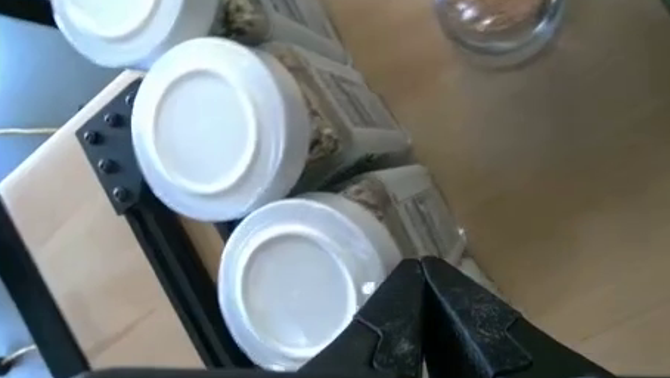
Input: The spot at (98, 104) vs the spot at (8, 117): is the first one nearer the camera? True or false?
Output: True
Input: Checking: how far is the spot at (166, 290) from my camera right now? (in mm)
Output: Roughly 296 mm
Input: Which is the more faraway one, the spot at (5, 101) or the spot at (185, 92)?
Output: The spot at (5, 101)
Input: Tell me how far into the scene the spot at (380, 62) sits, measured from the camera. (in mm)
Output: Roughly 208 mm
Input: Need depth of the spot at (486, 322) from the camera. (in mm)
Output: Roughly 71 mm
